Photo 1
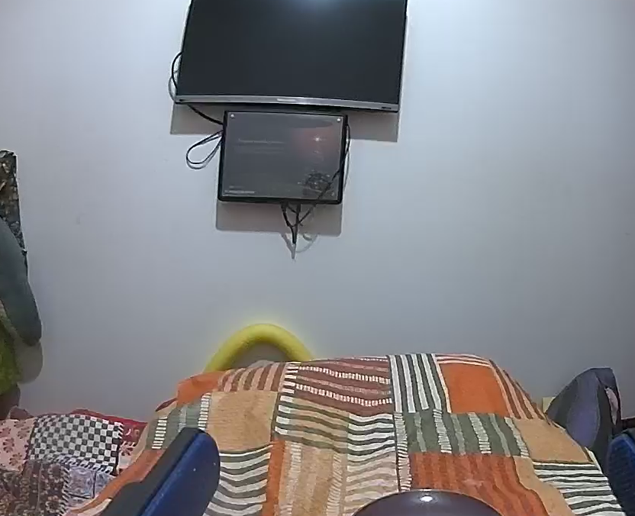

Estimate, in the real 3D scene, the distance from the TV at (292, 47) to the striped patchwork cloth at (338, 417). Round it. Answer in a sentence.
The direct distance between the TV at (292, 47) and the striped patchwork cloth at (338, 417) works out to 4 feet.
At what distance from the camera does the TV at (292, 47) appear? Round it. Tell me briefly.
The TV at (292, 47) is at a depth of 5 feet.
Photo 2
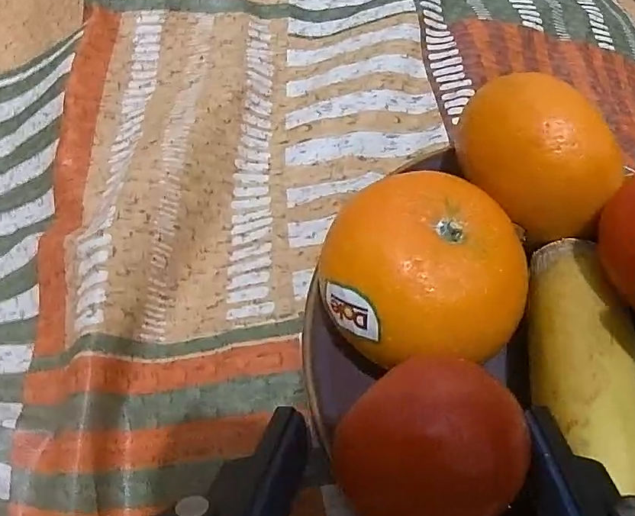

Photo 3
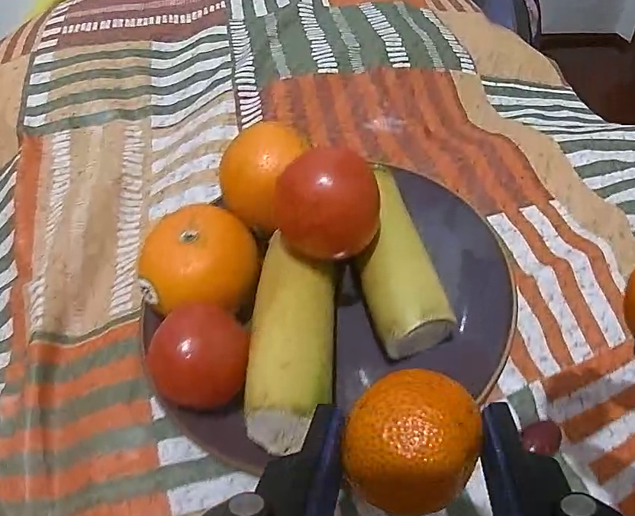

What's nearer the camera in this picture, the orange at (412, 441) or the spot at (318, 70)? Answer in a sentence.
Weighing the orange at (412, 441) against the spot at (318, 70) for camera distance, the nearer is the orange at (412, 441).
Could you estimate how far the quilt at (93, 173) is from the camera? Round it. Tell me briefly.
The quilt at (93, 173) sits 1 foot from the camera.
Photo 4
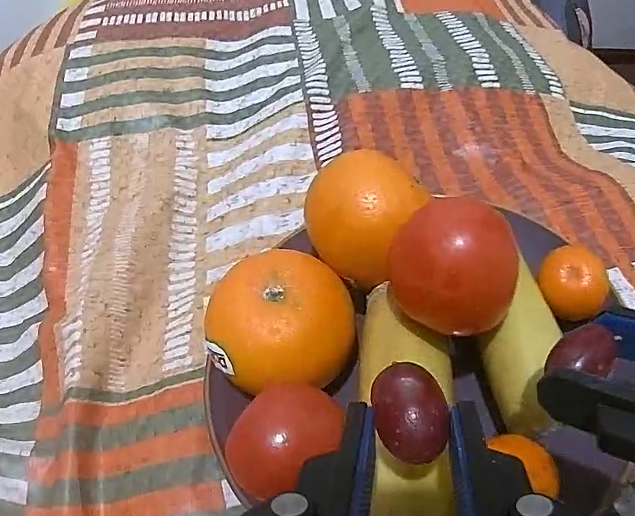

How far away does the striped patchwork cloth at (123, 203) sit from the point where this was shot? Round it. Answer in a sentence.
The camera sees the striped patchwork cloth at (123, 203) at a depth of 1 foot.
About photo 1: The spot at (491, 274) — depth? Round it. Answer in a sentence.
The distance between the lens and the spot at (491, 274) is 5 feet.
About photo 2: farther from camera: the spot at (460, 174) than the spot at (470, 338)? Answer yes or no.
yes
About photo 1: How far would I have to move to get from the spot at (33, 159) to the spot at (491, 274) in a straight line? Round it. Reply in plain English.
Straight-line distance, the spot at (33, 159) to the spot at (491, 274): 6 feet.
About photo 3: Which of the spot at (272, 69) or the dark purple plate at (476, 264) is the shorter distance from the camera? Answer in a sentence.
Comparing the spot at (272, 69) and the dark purple plate at (476, 264), the smaller distance from the camera belongs to the dark purple plate at (476, 264).
